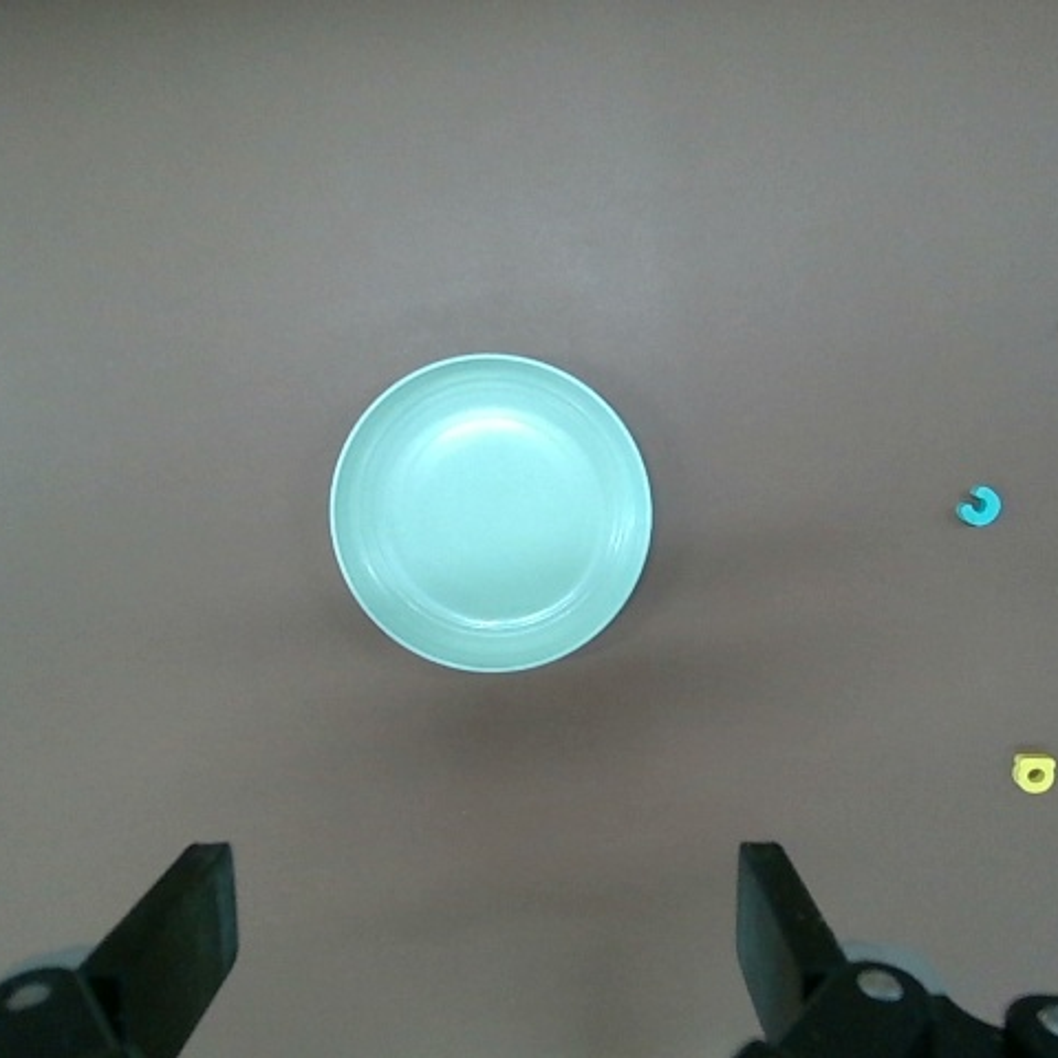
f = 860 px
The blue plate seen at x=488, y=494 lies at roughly 54 cm from the camera.
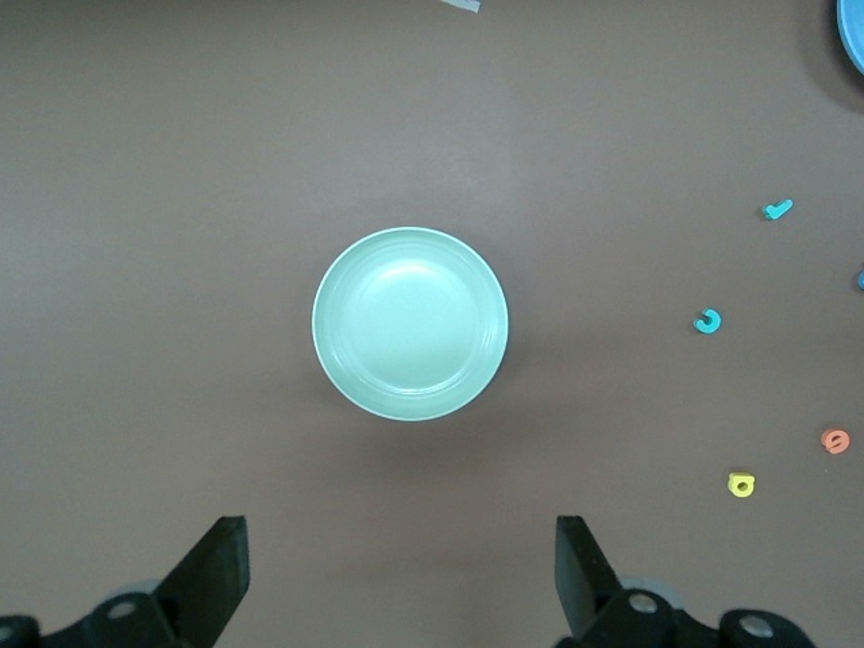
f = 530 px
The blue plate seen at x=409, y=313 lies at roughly 55 cm from the camera.
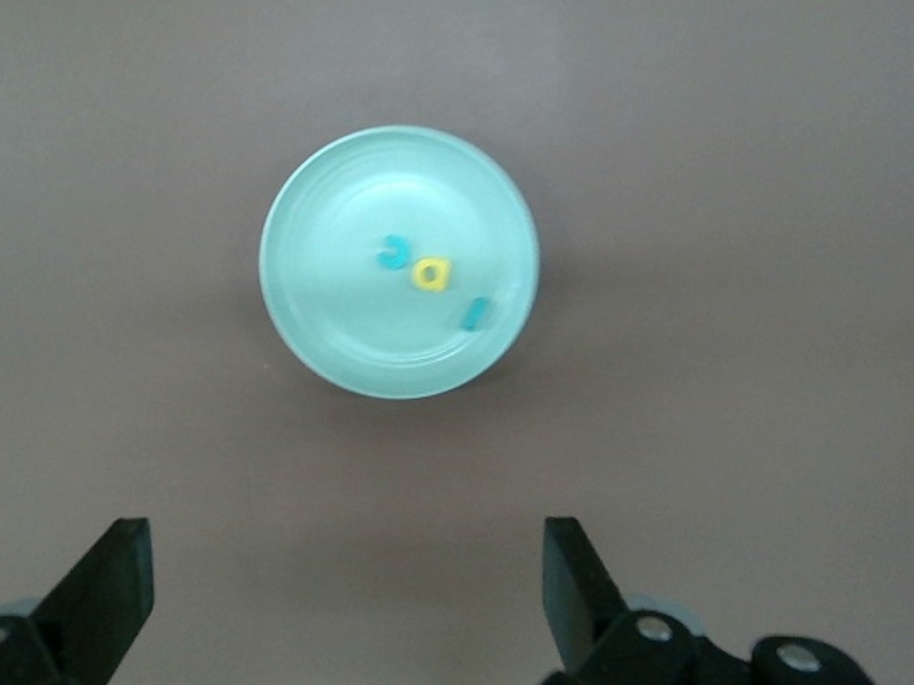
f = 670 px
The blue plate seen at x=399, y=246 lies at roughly 49 cm from the camera.
